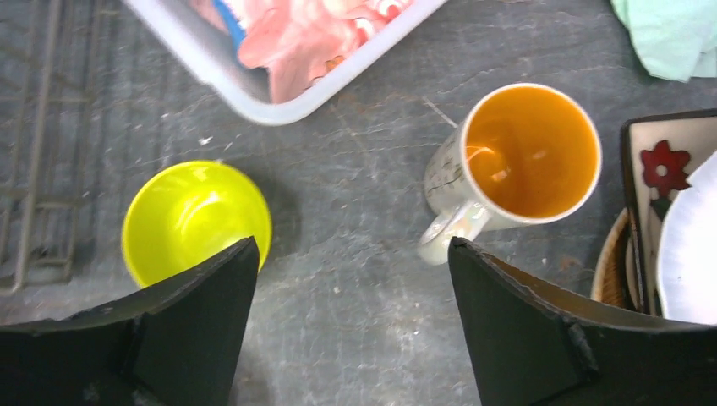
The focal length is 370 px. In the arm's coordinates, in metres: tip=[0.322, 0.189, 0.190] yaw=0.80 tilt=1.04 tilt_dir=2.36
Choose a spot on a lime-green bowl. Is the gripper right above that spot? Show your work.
Lime-green bowl: at (198, 209)
Spot straight below the gripper: (352, 253)
Gap right in the image ~ -0.136 m
Gap up in the image ~ 0.038 m
Image right, in the arm's axes = (cos(yaw), sin(yaw)) = (cos(0.80), sin(0.80)) = (0.697, 0.717)
Image up, in the arm's axes = (-sin(yaw), cos(yaw)) = (-0.717, 0.697)
Move = gap right * image right + gap up * image up = -0.136 * (0.697, 0.717) + 0.038 * (-0.717, 0.697) = (-0.122, -0.071) m
Target = tip + move = (0.322, 0.189) + (-0.122, -0.071) = (0.200, 0.118) m
Distance to move = sqrt((-0.122)**2 + (-0.071)**2) = 0.141 m
Lined up (within 0.02 m)? 0.141 >= 0.02, so no
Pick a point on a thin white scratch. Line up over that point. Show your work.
Thin white scratch: at (429, 103)
Spot straight below the gripper: (352, 253)
Gap right in the image ~ 0.073 m
Gap up in the image ~ 0.142 m
Image right, in the arm's axes = (cos(yaw), sin(yaw)) = (cos(0.80), sin(0.80)) = (0.697, 0.717)
Image up, in the arm's axes = (-sin(yaw), cos(yaw)) = (-0.717, 0.697)
Move = gap right * image right + gap up * image up = 0.073 * (0.697, 0.717) + 0.142 * (-0.717, 0.697) = (-0.051, 0.151) m
Target = tip + move = (0.322, 0.189) + (-0.051, 0.151) = (0.271, 0.340) m
Distance to move = sqrt((-0.051)**2 + 0.151**2) = 0.159 m
Lined up before the move (within 0.02 m)? 0.159 >= 0.02, so no
